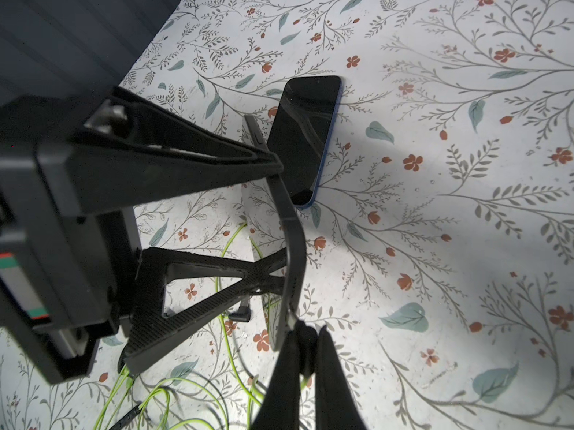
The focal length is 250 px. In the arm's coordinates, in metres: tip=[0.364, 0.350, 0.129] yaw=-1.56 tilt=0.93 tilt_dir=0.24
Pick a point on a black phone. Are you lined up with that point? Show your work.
Black phone: at (306, 115)
Where the gripper would land if it went straight down: (312, 347)
Error right in the image: about -0.037 m
Error up in the image: about 0.203 m
Image right, in the arm's axes = (cos(yaw), sin(yaw)) = (cos(-1.56), sin(-1.56)) = (0.011, -1.000)
Image up, in the arm's axes = (-sin(yaw), cos(yaw)) = (1.000, 0.011)
Move = error right * image right + error up * image up = -0.037 * (0.011, -1.000) + 0.203 * (1.000, 0.011) = (0.203, 0.039) m
Target = tip + move = (0.364, 0.350) + (0.203, 0.039) = (0.567, 0.389) m
Length of the move = sqrt(0.203^2 + 0.039^2) = 0.207 m
Lined up (within 0.02 m)? 0.207 >= 0.02, so no
